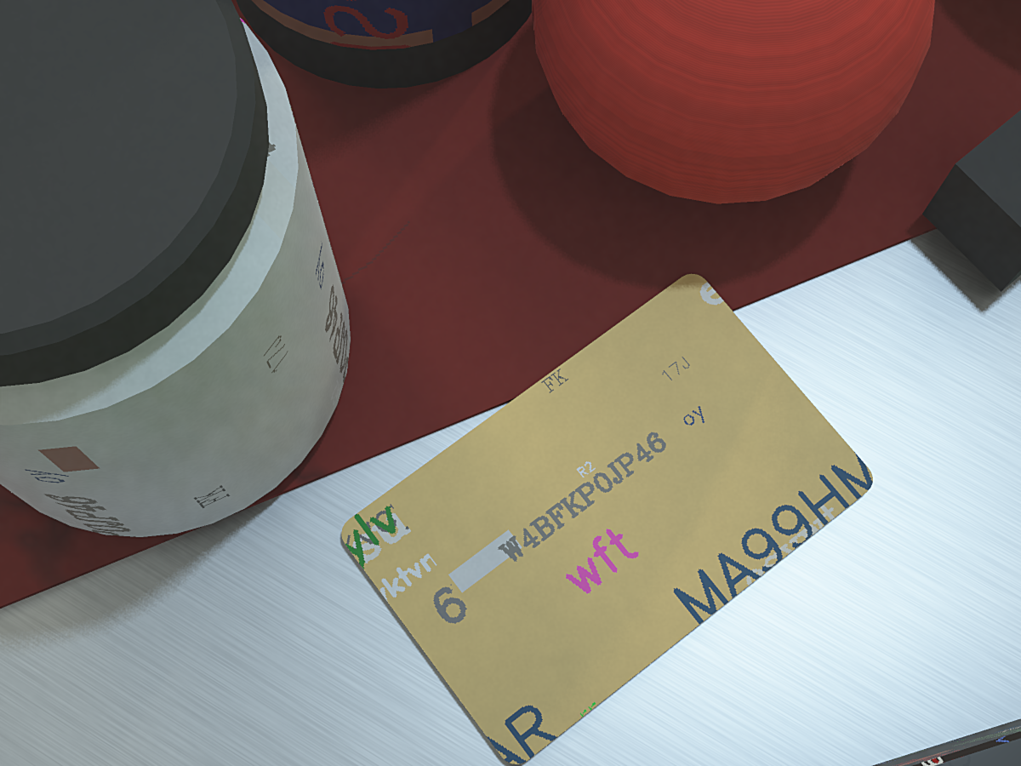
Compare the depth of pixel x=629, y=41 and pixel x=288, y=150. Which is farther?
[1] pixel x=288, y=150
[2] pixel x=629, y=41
[2]
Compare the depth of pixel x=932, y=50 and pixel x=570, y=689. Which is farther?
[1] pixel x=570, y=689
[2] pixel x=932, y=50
[2]
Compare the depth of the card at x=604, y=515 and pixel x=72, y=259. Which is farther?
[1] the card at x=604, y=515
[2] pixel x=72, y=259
[1]
